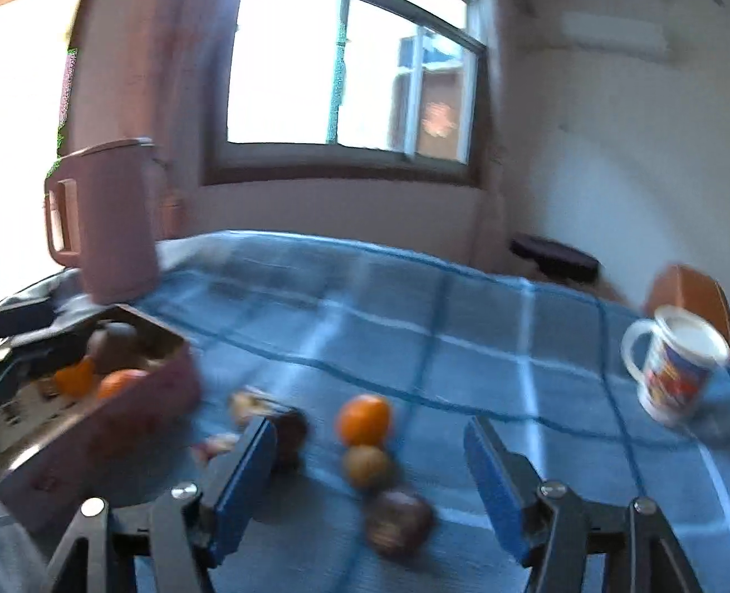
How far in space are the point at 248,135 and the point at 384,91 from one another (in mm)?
819

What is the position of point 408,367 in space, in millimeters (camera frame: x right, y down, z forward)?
(41, 65, 307)

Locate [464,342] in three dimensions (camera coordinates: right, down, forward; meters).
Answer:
(0.105, 0.048, 0.349)

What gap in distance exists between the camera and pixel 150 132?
81.8cm

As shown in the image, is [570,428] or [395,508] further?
[570,428]

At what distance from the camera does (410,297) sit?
0.393 meters

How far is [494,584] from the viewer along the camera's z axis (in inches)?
4.67

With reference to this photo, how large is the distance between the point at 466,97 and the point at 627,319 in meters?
2.212

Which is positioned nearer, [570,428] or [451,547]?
[451,547]

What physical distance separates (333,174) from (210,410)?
1381 mm

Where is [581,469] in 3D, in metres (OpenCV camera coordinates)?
(0.162, 0.124, 0.192)

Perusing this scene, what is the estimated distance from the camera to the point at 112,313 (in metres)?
0.279

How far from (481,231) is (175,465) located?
248.1 centimetres

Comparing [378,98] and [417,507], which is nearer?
[417,507]

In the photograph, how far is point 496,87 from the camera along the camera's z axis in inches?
73.52

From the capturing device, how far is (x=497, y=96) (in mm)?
1900

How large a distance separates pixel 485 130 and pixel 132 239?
234.6 cm

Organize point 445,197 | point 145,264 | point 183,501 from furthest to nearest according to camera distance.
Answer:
point 445,197 > point 145,264 > point 183,501

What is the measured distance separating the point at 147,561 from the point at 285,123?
1.513 m

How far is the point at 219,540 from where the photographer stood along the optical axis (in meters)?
0.057

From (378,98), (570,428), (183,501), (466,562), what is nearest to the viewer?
(183,501)

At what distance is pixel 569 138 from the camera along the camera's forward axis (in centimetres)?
192.6

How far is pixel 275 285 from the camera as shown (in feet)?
1.379
